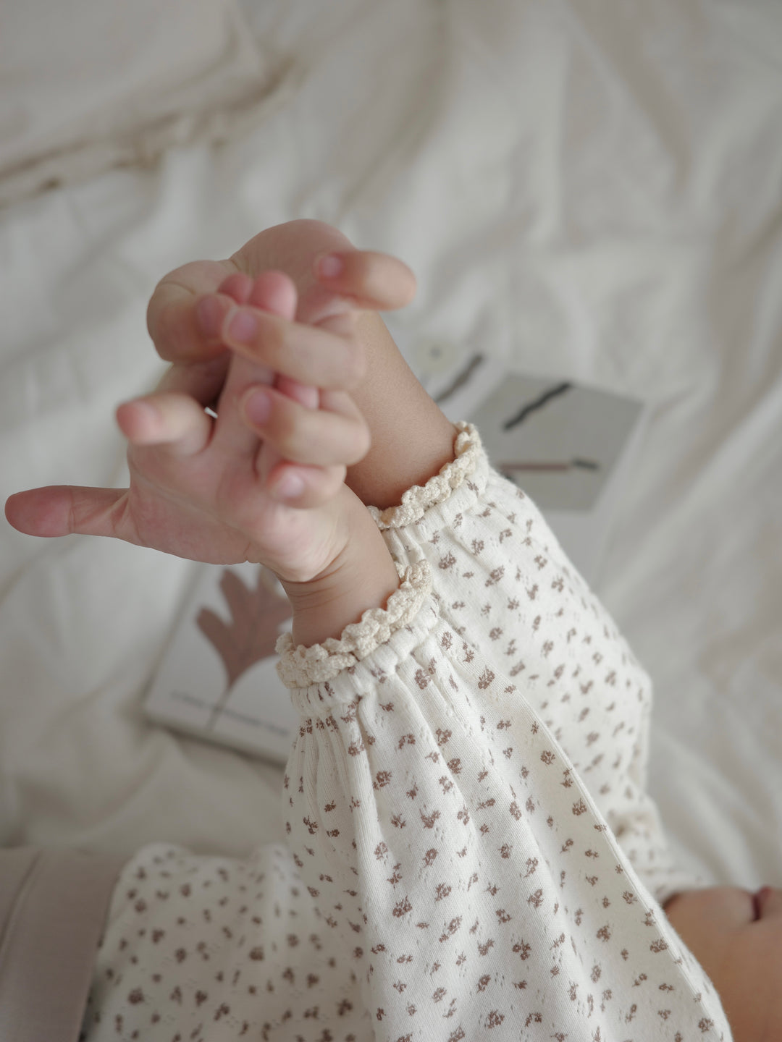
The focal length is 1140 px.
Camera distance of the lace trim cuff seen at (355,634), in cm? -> 30.8 cm.
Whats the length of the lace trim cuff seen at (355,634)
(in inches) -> 1.9 in.
